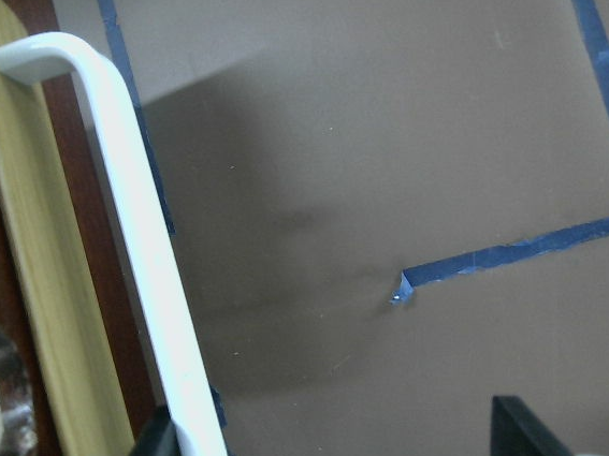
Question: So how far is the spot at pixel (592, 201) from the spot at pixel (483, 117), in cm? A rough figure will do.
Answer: My estimate is 6cm.

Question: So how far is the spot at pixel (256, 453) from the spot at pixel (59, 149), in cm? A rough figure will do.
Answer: My estimate is 19cm.

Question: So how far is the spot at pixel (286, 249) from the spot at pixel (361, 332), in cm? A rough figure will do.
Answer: My estimate is 6cm.

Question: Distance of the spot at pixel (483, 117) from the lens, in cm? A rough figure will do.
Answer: 25cm or so.

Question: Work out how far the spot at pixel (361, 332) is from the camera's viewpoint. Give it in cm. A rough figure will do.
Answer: Looks like 26cm.

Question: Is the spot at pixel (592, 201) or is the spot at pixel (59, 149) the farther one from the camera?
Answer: The spot at pixel (592, 201) is further away.

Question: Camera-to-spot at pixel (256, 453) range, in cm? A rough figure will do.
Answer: 27cm, roughly.

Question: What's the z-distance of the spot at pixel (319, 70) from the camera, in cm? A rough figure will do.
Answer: It's roughly 27cm from the lens.

